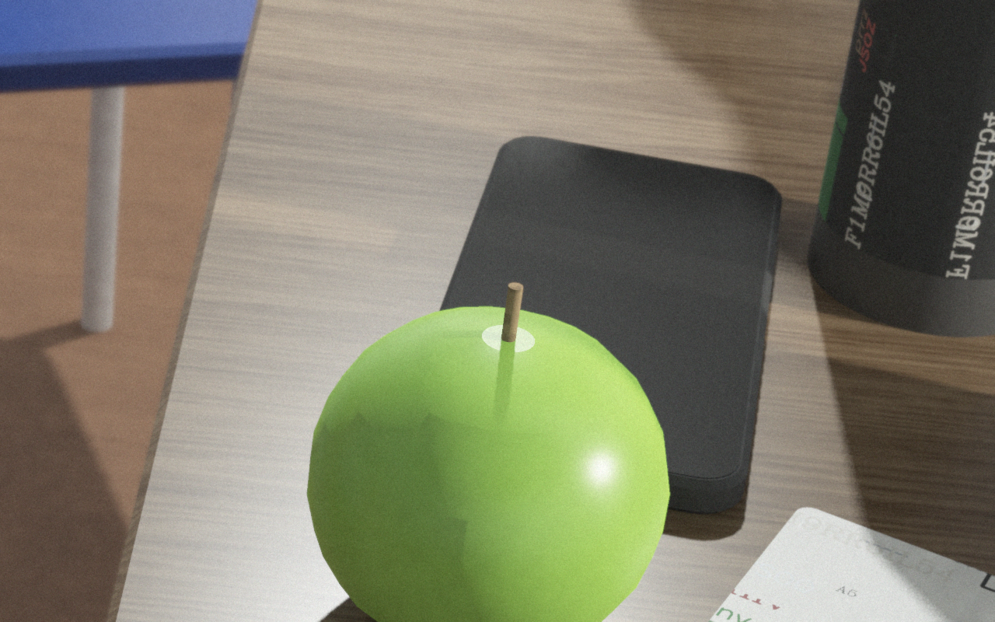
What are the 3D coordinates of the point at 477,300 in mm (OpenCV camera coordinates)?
(-4, -2, 532)

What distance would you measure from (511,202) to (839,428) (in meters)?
0.100

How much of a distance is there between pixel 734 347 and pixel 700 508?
0.055 meters

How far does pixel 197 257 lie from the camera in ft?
1.816

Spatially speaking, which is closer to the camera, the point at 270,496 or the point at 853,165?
the point at 270,496

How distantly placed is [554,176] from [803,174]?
0.073 m

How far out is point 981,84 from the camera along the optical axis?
20.88 inches

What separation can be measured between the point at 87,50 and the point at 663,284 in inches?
47.74

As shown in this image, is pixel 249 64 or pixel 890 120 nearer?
pixel 890 120

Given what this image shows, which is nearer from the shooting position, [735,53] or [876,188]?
[876,188]

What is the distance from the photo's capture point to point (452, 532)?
0.404 meters

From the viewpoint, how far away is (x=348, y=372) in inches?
16.87

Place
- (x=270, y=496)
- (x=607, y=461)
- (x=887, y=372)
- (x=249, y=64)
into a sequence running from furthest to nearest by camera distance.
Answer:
(x=249, y=64) → (x=887, y=372) → (x=270, y=496) → (x=607, y=461)

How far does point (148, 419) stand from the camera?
2159 millimetres

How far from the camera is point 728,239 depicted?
1.874 feet

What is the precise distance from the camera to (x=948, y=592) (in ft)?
1.547

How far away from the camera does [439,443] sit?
1.330 ft

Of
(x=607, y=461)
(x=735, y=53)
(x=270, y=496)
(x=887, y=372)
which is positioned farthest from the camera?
(x=735, y=53)

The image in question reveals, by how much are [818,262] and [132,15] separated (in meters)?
1.252

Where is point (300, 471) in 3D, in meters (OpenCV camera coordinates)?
(-0.038, 0.031, 0.482)

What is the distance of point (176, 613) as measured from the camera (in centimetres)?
43.9

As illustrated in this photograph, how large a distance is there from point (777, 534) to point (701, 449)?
0.023m

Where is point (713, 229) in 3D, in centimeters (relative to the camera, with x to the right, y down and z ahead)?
(5.0, -1.9, 57.5)
